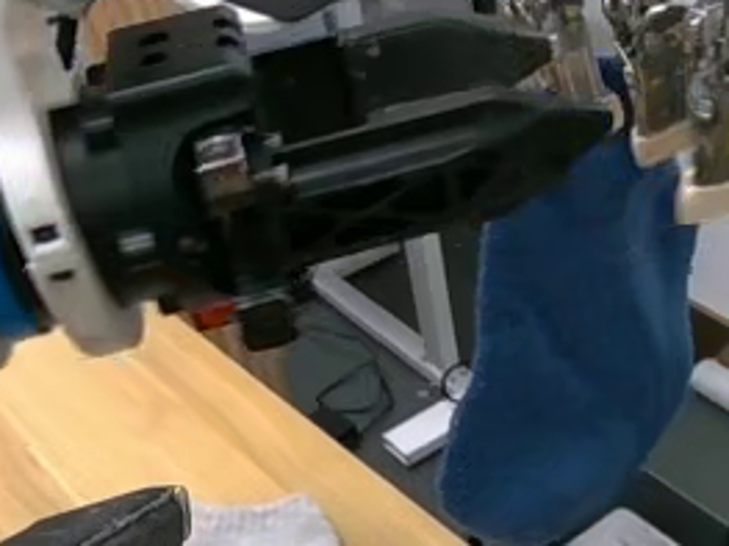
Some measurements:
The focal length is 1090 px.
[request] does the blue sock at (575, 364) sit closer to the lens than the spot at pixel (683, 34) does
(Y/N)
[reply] N.
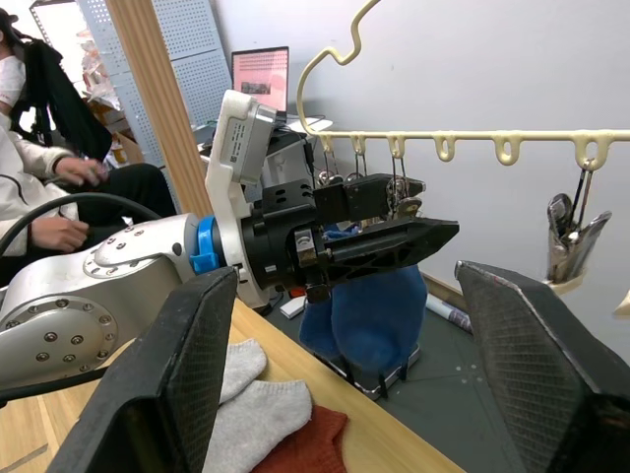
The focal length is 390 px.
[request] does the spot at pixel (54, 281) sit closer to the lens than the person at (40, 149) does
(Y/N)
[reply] Y.
